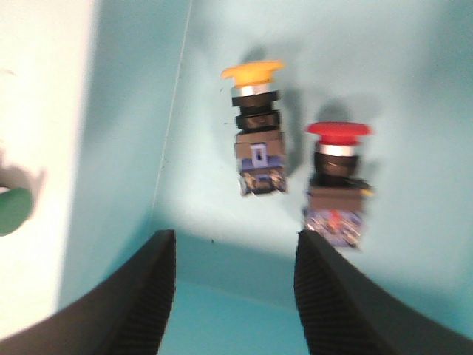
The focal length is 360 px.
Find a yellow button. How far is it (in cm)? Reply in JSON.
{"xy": [253, 73], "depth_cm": 20.7}
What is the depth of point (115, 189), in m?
0.212
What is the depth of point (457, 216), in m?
0.239
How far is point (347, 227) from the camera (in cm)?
22.0
